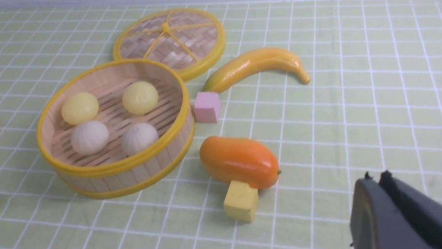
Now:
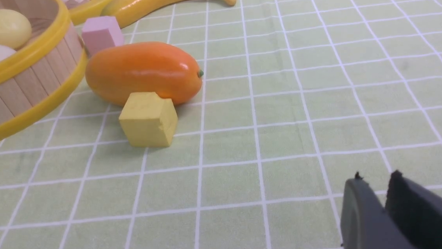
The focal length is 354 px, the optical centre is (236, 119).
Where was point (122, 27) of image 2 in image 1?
[218, 93]
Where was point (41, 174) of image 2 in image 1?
[169, 226]
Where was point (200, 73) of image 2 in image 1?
[279, 170]
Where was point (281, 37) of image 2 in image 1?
[341, 130]
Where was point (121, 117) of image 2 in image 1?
[226, 203]
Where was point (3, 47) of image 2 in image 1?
[148, 126]
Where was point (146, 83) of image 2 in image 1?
[241, 177]
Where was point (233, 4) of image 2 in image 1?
[307, 83]
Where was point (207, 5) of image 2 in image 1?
[286, 79]
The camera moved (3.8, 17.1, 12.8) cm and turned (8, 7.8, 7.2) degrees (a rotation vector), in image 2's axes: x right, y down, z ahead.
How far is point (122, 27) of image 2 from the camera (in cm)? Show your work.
Same point in image 1: (218, 93)
Lens distortion: small
Corrected for the turn = (218, 93) rotated by (-8, -7.8, -7.2) degrees = (169, 148)
Parallax in y = 148 − 27 = 121 px
Pixels from centre = 148 − 119 = 29 px
Depth = (focal length × move down − pixels from centre × move ahead) / parallax = (354 × 17.1 − 29 × 12.8) / 121 = (6053.4 − 371.2) / 121 = 5682.2 / 121 = 47.0 cm
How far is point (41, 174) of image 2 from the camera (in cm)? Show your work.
Same point in image 1: (169, 226)
Lens distortion: small
Corrected for the turn = (169, 226) rotated by (-8, -7.8, -7.2) degrees = (131, 299)
Parallax in y = 299 − 174 = 125 px
Pixels from centre = 299 − 119 = 180 px
Depth = (focal length × move down − pixels from centre × move ahead) / parallax = (354 × 17.1 − 180 × 12.8) / 125 = (6053.4 − 2304) / 125 = 3749.4 / 125 = 30.0 cm
